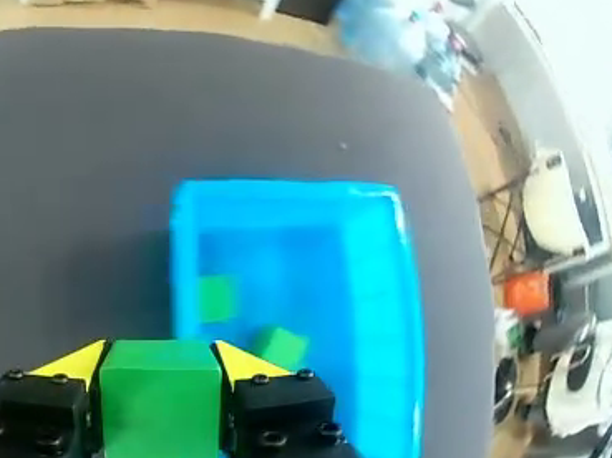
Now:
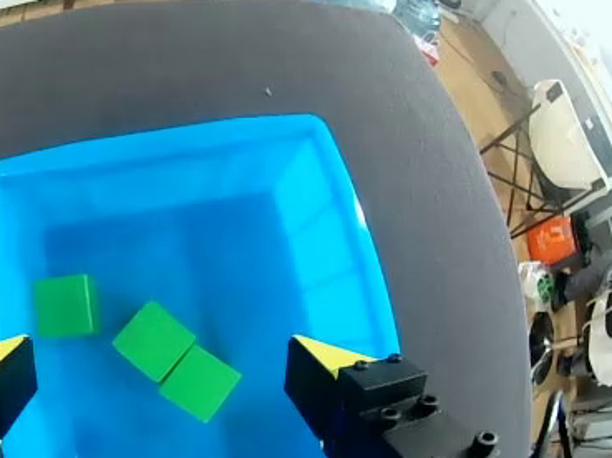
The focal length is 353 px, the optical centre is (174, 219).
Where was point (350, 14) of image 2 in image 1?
[405, 85]
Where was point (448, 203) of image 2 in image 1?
[453, 253]
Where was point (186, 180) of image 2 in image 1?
[303, 214]
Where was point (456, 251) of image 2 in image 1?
[454, 289]
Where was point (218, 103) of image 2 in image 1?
[309, 150]
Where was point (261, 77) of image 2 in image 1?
[340, 133]
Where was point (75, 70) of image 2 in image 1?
[198, 94]
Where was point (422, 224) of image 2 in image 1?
[433, 266]
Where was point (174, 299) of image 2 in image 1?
[275, 298]
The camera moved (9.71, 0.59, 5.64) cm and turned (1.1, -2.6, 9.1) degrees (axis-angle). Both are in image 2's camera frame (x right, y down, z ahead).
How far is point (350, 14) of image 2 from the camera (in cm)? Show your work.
Match in image 1: (405, 85)
Lens distortion: too large to triangulate
Estimated depth: about 29.6 cm
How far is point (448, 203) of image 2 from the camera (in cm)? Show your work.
Match in image 1: (453, 253)
Lens distortion: too large to triangulate
Estimated depth: about 22.6 cm
